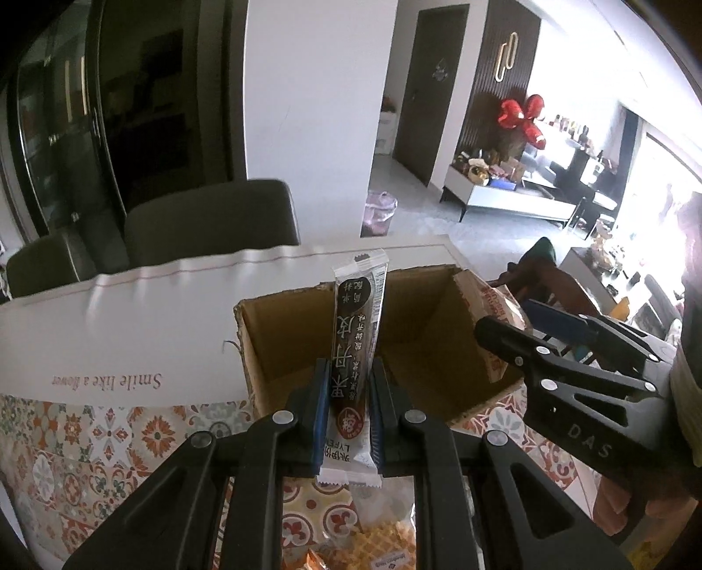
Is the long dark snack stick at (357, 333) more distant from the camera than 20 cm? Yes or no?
no

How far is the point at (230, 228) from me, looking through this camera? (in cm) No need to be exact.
48 cm

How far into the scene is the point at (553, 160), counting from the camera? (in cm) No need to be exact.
219 cm

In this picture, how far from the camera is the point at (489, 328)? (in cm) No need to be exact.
13 cm

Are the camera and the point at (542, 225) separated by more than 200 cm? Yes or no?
yes

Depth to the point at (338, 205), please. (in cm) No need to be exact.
134 cm

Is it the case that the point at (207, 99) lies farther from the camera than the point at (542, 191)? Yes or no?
no

